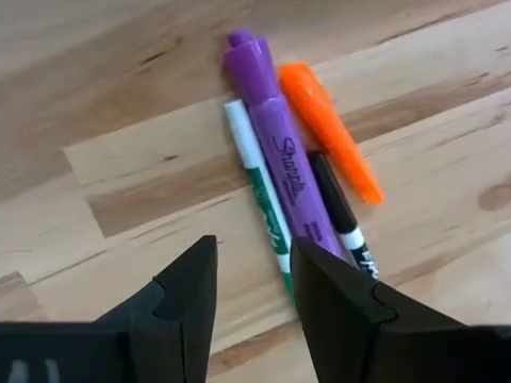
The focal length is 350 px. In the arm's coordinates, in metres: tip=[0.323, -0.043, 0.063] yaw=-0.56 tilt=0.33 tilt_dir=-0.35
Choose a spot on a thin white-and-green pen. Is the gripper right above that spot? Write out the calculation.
Thin white-and-green pen: pixel (260, 197)
Spot straight below the gripper: (209, 201)
Error right in the image ≈ 0.023 m
Error up in the image ≈ 0.001 m
Image right, in the arm's axes = (cos(yaw), sin(yaw)) = (cos(-0.56), sin(-0.56)) = (0.847, -0.531)
Image up, in the arm's axes = (-sin(yaw), cos(yaw)) = (0.531, 0.847)
Move = error right · image right + error up · image up = 0.023 · (0.847, -0.531) + 0.001 · (0.531, 0.847) = (0.020, -0.011) m
New position = tip + move = (0.323, -0.043) + (0.020, -0.011) = (0.343, -0.054) m
Distance to move = √(0.020² + (-0.011)²) = 0.023 m
Lined up (within 0.02 m)? 0.023 ≥ 0.02, so no
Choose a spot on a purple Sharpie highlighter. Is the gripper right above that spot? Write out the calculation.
Purple Sharpie highlighter: pixel (280, 160)
Spot straight below the gripper: (209, 201)
Error right in the image ≈ 0.029 m
Error up in the image ≈ 0.020 m
Image right, in the arm's axes = (cos(yaw), sin(yaw)) = (cos(-0.56), sin(-0.56)) = (0.847, -0.531)
Image up, in the arm's axes = (-sin(yaw), cos(yaw)) = (0.531, 0.847)
Move = error right · image right + error up · image up = 0.029 · (0.847, -0.531) + 0.020 · (0.531, 0.847) = (0.035, 0.002) m
New position = tip + move = (0.323, -0.043) + (0.035, 0.002) = (0.358, -0.041) m
Distance to move = √(0.035² + 0.002²) = 0.035 m
Lined up (within 0.02 m)? 0.035 ≥ 0.02, so no
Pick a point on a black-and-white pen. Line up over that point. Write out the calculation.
Black-and-white pen: pixel (342, 222)
Spot straight below the gripper: (209, 201)
Error right in the image ≈ 0.067 m
Error up in the image ≈ -0.015 m
Image right, in the arm's axes = (cos(yaw), sin(yaw)) = (cos(-0.56), sin(-0.56)) = (0.847, -0.531)
Image up, in the arm's axes = (-sin(yaw), cos(yaw)) = (0.531, 0.847)
Move = error right · image right + error up · image up = 0.067 · (0.847, -0.531) + (-0.015) · (0.531, 0.847) = (0.049, -0.048) m
New position = tip + move = (0.323, -0.043) + (0.049, -0.048) = (0.372, -0.091) m
Distance to move = √(0.049² + (-0.048)²) = 0.069 m
Lined up before the move (within 0.02 m)? 0.069 ≥ 0.02, so no
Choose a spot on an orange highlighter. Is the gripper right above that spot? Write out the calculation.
Orange highlighter: pixel (328, 130)
Spot straight below the gripper: (209, 201)
Error right in the image ≈ 0.055 m
Error up in the image ≈ 0.033 m
Image right, in the arm's axes = (cos(yaw), sin(yaw)) = (cos(-0.56), sin(-0.56)) = (0.847, -0.531)
Image up, in the arm's axes = (-sin(yaw), cos(yaw)) = (0.531, 0.847)
Move = error right · image right + error up · image up = 0.055 · (0.847, -0.531) + 0.033 · (0.531, 0.847) = (0.064, -0.001) m
New position = tip + move = (0.323, -0.043) + (0.064, -0.001) = (0.387, -0.044) m
Distance to move = √(0.064² + (-0.001)²) = 0.064 m
Lined up (within 0.02 m)? 0.064 ≥ 0.02, so no
